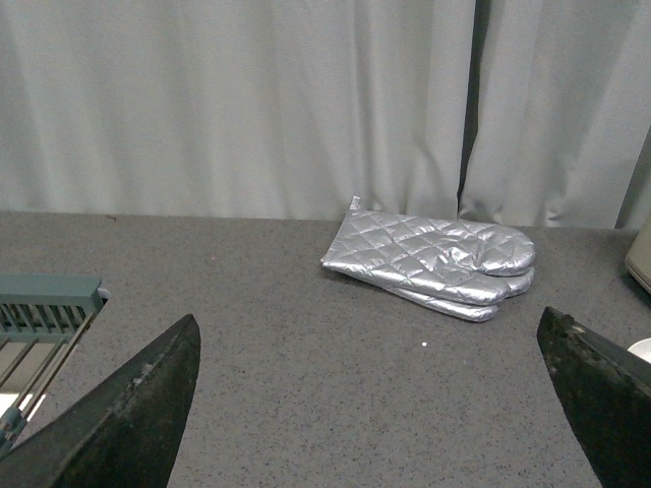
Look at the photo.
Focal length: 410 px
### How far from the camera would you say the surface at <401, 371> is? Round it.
42cm.

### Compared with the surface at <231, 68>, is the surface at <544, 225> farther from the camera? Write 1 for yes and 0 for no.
1

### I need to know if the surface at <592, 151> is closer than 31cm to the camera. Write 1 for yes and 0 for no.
0

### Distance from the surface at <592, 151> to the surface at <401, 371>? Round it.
45cm.

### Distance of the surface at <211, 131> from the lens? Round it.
59cm.

